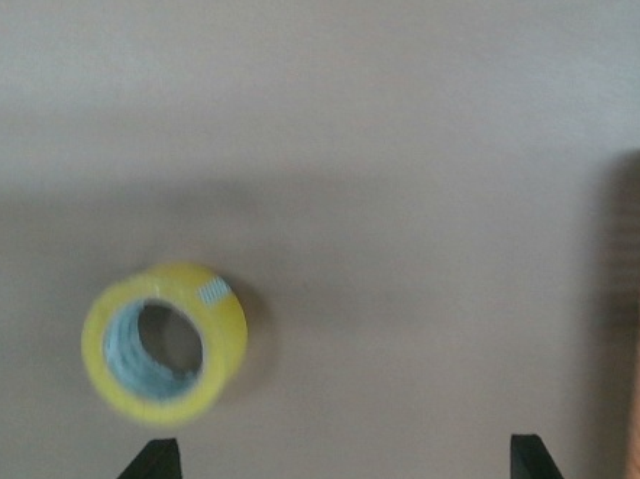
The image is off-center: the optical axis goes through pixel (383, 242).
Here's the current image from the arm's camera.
**Estimate the camera-relative 3D coordinates of the tape. Units: cm. Axes: x right, y down, z forward.**
[-16.3, 10.8, 40.0]

